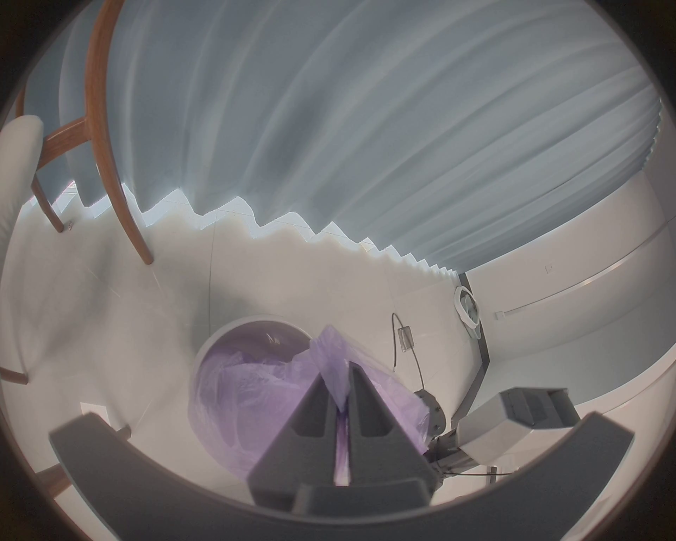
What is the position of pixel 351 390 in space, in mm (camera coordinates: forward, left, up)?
(63, -6, -46)

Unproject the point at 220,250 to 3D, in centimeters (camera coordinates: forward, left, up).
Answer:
(47.2, 34.0, 5.8)

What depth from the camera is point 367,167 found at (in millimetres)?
445

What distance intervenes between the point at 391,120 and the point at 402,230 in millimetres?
499

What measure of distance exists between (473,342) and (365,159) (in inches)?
75.04

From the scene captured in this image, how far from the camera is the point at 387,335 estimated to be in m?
0.766

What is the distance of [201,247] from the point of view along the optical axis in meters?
0.440

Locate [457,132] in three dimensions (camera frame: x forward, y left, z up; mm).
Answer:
(370, -332, 384)

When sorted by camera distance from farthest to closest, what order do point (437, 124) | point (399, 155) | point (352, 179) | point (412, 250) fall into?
point (412, 250), point (352, 179), point (399, 155), point (437, 124)

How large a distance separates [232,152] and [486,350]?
2.368 metres

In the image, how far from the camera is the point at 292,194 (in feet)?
1.658

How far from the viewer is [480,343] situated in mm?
1519

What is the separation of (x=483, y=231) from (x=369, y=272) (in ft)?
2.339

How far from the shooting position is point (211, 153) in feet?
0.901

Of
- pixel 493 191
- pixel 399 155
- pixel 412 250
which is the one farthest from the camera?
pixel 412 250

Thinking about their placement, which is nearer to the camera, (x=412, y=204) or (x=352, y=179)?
(x=352, y=179)

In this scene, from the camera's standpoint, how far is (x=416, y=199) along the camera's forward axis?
22.45 inches

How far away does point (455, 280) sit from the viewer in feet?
5.524

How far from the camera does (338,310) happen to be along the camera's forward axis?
0.657 meters

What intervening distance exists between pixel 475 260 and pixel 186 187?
189.7 centimetres

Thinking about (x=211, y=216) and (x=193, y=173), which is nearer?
(x=193, y=173)

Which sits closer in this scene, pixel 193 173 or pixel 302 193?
pixel 193 173

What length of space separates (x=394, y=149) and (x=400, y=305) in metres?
0.726
